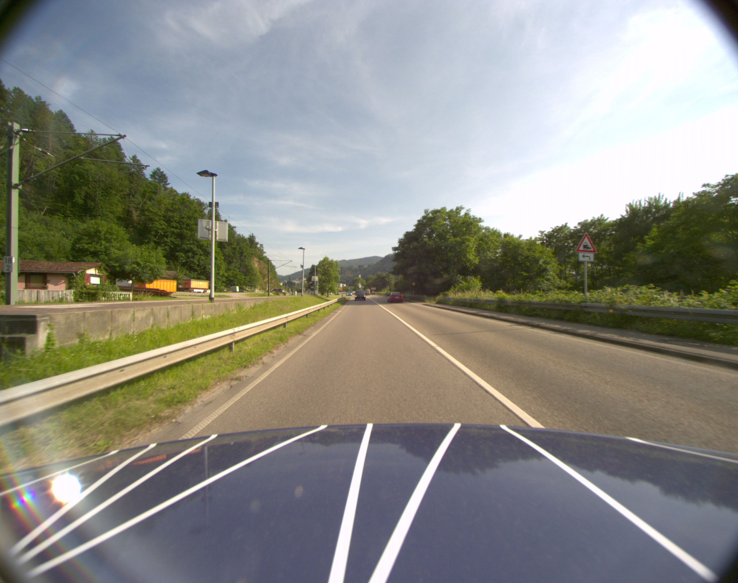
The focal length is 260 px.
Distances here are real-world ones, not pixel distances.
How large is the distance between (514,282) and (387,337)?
34.1 m

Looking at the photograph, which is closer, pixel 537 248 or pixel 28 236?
pixel 537 248

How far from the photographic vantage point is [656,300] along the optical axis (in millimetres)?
8102

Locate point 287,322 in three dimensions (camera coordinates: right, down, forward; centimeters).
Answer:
(-313, 107, 984)

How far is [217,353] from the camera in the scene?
5162 millimetres

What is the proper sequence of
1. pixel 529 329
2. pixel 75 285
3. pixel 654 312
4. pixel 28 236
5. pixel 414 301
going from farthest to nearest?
1. pixel 28 236
2. pixel 414 301
3. pixel 75 285
4. pixel 529 329
5. pixel 654 312

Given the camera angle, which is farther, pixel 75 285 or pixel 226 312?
pixel 75 285

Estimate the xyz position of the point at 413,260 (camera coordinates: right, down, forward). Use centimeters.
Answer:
(605, -473, 3625)

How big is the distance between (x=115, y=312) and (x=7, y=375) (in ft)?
10.0

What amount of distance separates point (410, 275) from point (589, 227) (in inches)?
1657

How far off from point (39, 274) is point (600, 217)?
7676 centimetres

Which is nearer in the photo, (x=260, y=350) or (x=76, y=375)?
(x=76, y=375)

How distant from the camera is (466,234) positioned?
36.5 meters

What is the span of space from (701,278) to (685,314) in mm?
24826

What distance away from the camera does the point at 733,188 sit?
24.2 metres

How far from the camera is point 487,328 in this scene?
1056 cm

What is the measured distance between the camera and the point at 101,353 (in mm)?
4296

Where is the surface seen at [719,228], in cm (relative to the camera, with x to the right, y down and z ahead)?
(3144, -592, 2336)

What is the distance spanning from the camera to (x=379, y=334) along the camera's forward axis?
10.1 metres

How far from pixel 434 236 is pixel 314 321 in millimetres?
27815

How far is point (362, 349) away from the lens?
25.1 feet

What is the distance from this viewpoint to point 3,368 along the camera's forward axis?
344 cm

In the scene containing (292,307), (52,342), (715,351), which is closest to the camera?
(52,342)
